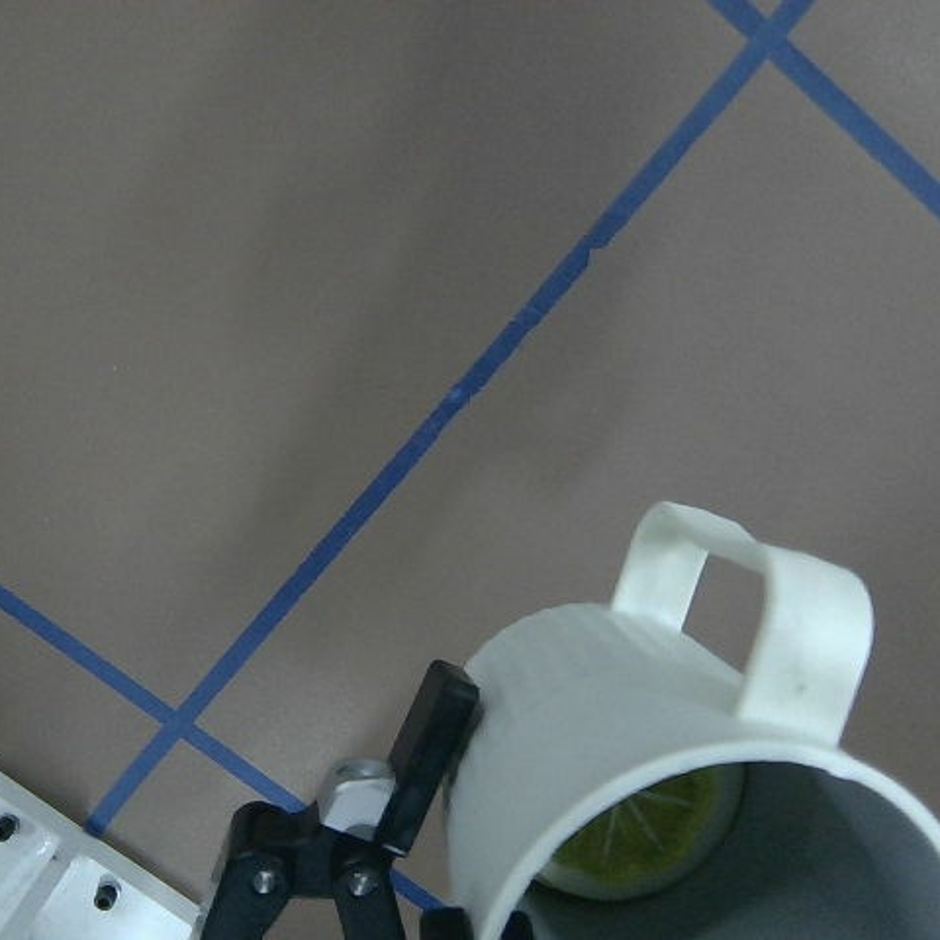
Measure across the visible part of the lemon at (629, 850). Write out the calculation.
Real size ~ 5.1 cm
Endpoints: (554, 888), (740, 795)
Size in pixels = sqrt((740 - 554)**2 + (888 - 795)**2) = 208 px
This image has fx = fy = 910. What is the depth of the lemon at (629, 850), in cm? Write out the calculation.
Depth = focal length * real size / size in pixels = 910 * 5.1 / 208 = 22.3 cm
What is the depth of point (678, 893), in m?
0.22
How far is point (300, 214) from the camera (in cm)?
37.4
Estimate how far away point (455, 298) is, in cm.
38.1
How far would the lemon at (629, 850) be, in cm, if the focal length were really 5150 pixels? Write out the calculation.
Depth = focal length * real size / size in pixels = 5150 * 5.1 / 208 = 126.3 cm
